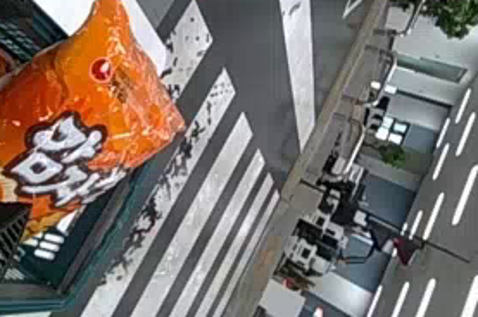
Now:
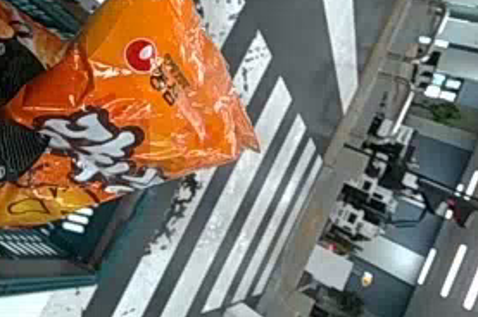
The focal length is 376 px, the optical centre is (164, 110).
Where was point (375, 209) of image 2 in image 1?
[327, 245]
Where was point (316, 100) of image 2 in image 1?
[276, 136]
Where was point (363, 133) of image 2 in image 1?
[318, 170]
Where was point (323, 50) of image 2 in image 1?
[283, 90]
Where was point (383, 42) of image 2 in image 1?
[339, 85]
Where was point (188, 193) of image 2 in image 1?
[148, 223]
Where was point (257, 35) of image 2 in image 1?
[223, 71]
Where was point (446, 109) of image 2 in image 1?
[393, 151]
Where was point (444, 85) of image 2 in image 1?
[392, 128]
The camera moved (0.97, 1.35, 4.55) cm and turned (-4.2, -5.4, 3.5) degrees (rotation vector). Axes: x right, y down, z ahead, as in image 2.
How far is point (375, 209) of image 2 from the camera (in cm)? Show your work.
In image 1: (327, 245)
Lens distortion: small
Without the rotation = (327, 245) rotated by (4.2, 5.4, -3.5) degrees = (374, 209)
Disparity in x = 374 − 375 = -1 px, too small to triangulate
Depth by eye ≈ 838.2 cm
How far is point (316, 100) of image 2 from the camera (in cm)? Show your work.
In image 1: (276, 136)
Lens distortion: small
Without the rotation = (276, 136) rotated by (4.2, 5.4, -3.5) degrees = (316, 101)
Disparity in y = 101 − 100 = 1 px, too small to triangulate
Depth by eye ≈ 430.1 cm
